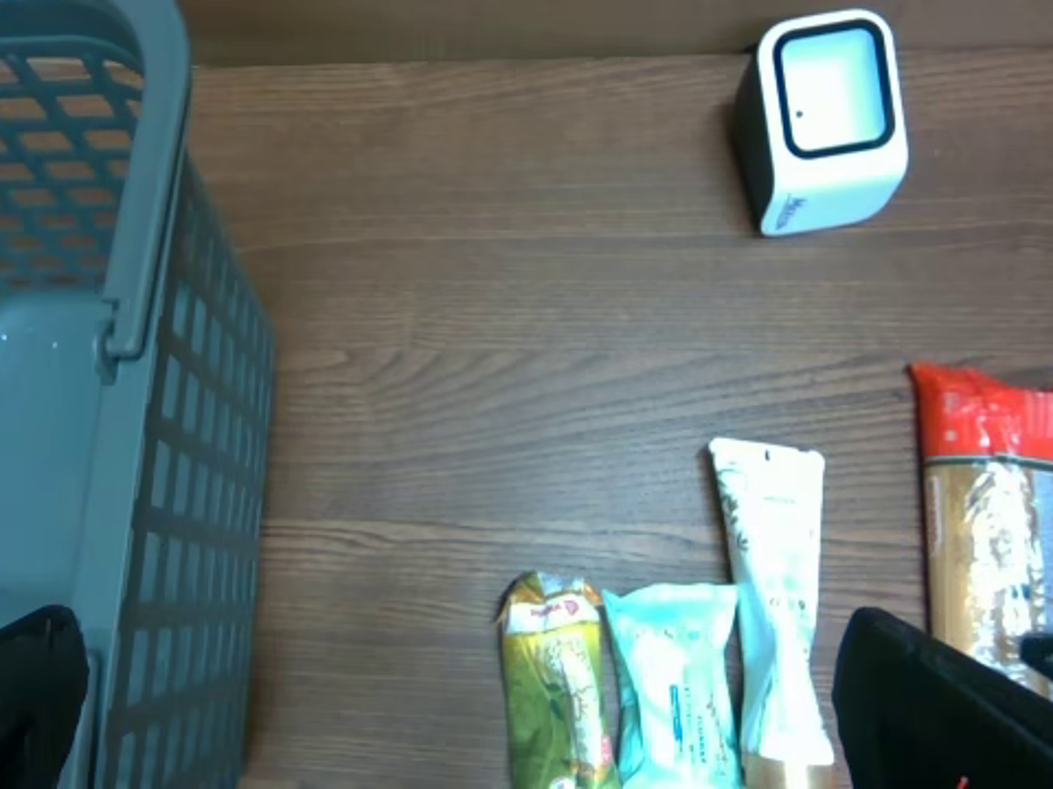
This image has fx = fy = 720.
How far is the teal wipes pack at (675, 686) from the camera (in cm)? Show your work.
True size ≈ 6.2 cm
Edges: (619, 688), (727, 686)
Size in the image = √((727 − 619)² + (688 − 686)²) = 108 px
Depth = focal length × true size / size in the image = 720 × 6.2 / 108 = 41.3 cm
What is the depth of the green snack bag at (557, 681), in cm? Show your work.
True size ≈ 5.6 cm
Edges: (507, 687), (599, 677)
Size in the image = √((599 − 507)² + (687 − 677)²) = 93 px
Depth = focal length × true size / size in the image = 720 × 5.6 / 93 = 43.4 cm
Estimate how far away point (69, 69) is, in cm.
32.8
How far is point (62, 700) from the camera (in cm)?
8.6
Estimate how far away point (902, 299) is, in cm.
50.2
